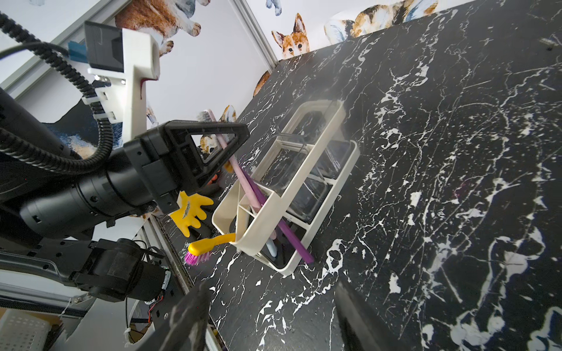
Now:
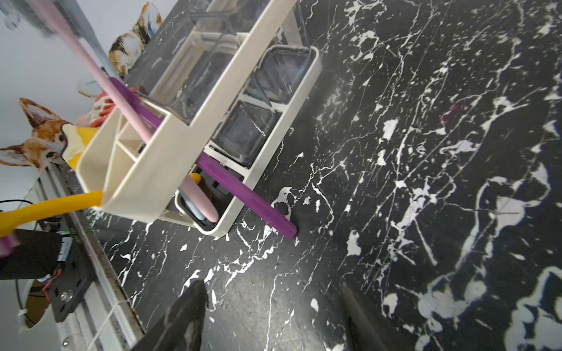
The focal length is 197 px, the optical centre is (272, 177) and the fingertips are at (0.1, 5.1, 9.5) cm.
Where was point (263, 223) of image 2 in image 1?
[321, 266]
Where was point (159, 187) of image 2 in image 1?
[262, 233]
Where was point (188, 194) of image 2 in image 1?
[271, 239]
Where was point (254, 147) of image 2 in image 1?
[313, 209]
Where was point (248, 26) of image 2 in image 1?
[313, 140]
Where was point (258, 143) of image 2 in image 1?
[315, 206]
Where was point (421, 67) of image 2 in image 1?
[435, 155]
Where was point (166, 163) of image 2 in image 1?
[268, 218]
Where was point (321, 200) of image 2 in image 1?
[366, 249]
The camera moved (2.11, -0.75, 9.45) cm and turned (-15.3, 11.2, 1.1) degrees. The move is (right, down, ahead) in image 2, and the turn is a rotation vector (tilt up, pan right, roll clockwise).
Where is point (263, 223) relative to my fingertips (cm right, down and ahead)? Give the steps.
Same point in image 1: (321, 266)
Lens distortion: small
With the camera's turn undone = (321, 266) rotated by (15.3, -11.2, -1.1) degrees = (280, 206)
Parallax in x = 280 - 263 = 17 px
Pixels from centre = 280 - 272 = 8 px
Depth = (focal length * move right - pixels from centre * move ahead) / parallax = (197 * 2.11 - 8 * 9.45) / 17 = (415.67 - 75.6) / 17 = 340.07 / 17 = 20.0 cm
Right of the camera ≈ -0.9 cm
Down from the camera ≈ 4.4 cm
From the fingertips = (right, down, depth) - fingertips = (-0.9, 4.4, 20.0) - (0.1, 5.1, 9.5) = (-1.0, -0.7, 10.5) cm
Between the fingers? no
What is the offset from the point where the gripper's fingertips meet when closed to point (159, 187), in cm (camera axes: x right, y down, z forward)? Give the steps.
Same point in image 1: (262, 233)
Lens distortion: small
With the camera's turn undone = (262, 233) rotated by (15.3, -11.2, -1.1) degrees = (224, 180)
Parallax in x = 224 - 159 = 65 px
Pixels from centre = 224 - 272 = -48 px
Depth = (focal length * move right - pixels from centre * move ahead) / parallax = (197 * 2.11 - (-48) * 9.45) / 65 = (415.67 - (-453.6)) / 65 = 869.27 / 65 = 13.4 cm
Right of the camera = (x - centre x) * depth / focal length = (159 - 272) * 13.4 / 197 = -7.7 cm
Down from the camera = (y - centre y) * depth / focal length = (187 - 177) * 13.4 / 197 = 0.7 cm
From the fingertips = (right, down, depth) - fingertips = (-7.7, 0.7, 13.4) - (0.1, 5.1, 9.5) = (-7.8, -4.4, 3.9) cm
Between the fingers? no
